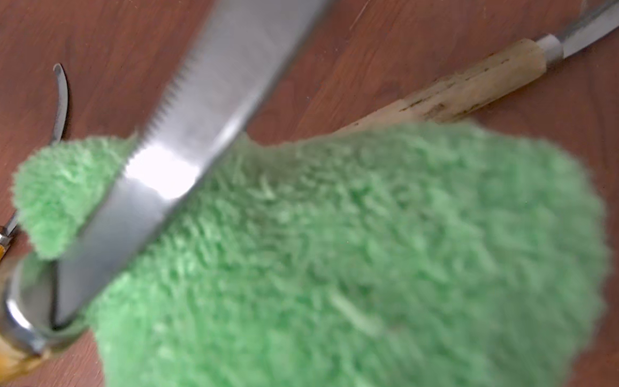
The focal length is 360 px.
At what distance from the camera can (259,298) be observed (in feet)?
0.172

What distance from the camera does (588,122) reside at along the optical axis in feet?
0.731

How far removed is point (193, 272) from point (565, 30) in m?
0.249

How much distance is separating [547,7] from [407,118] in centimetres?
9.6

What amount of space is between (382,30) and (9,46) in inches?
14.90

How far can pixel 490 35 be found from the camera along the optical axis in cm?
24.1

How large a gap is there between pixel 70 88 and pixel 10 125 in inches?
3.19

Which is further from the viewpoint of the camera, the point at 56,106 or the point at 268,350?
the point at 56,106

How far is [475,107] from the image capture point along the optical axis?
224 mm

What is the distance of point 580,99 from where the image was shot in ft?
0.741

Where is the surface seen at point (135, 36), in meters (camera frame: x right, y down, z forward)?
(-0.154, -0.132, 0.293)

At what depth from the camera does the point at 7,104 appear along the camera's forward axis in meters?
0.307

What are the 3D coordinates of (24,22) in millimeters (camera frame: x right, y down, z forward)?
(-309, -177, 328)

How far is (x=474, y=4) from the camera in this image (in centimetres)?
24.6

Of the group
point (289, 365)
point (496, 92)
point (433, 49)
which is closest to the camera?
point (289, 365)

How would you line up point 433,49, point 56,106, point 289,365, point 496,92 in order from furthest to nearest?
point 56,106, point 433,49, point 496,92, point 289,365

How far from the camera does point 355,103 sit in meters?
0.245

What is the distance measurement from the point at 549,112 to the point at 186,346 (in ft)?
0.758

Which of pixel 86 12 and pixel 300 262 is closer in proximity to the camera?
pixel 300 262

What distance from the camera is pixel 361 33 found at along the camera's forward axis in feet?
0.833

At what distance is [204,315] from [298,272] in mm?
15

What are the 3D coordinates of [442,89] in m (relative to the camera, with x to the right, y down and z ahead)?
(0.068, -0.053, 0.221)

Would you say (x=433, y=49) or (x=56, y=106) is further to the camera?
(x=56, y=106)
